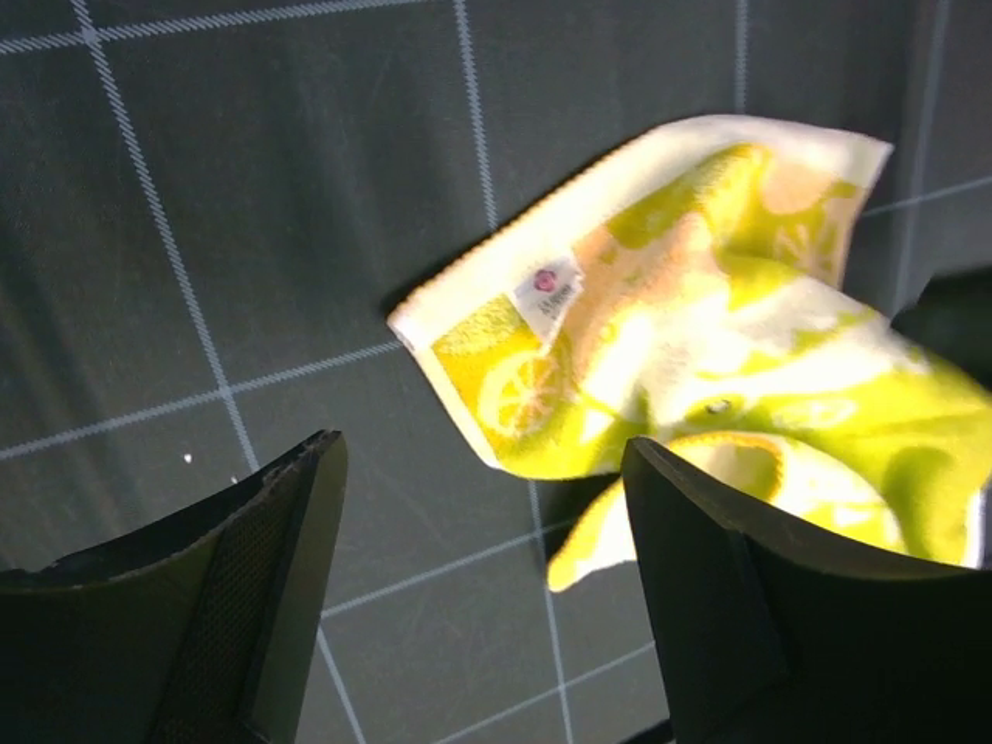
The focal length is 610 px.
- How deep is the pastel towel located at (659,303) relative to the fingertips, in the gripper's pointing direction (inches)?
= 3
- how far is the white label away from the gripper tips
I need it in inches.
= 4
- The pastel towel located at (659,303) — left of the gripper or not? Return a boolean.
= False
